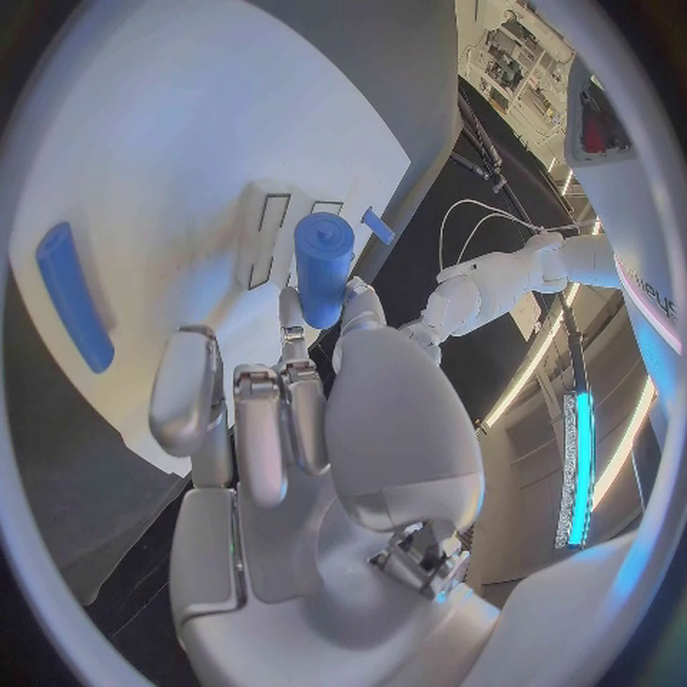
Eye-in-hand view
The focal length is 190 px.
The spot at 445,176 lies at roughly 53 cm from the camera.
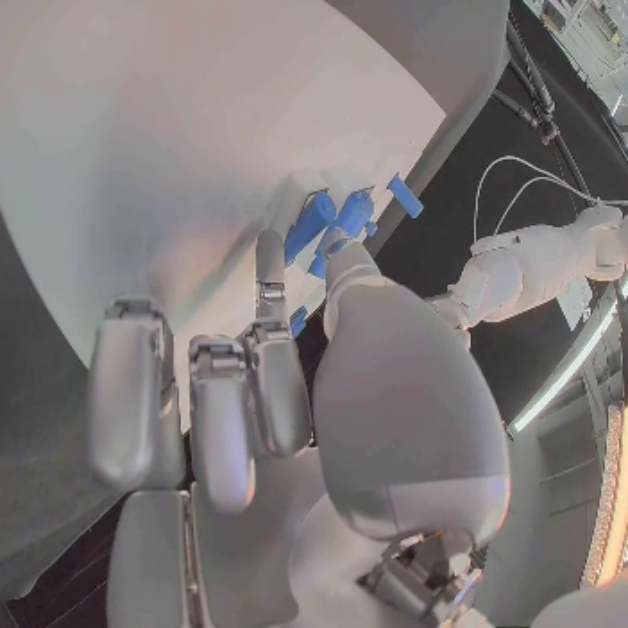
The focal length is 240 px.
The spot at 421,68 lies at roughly 12 cm from the camera.
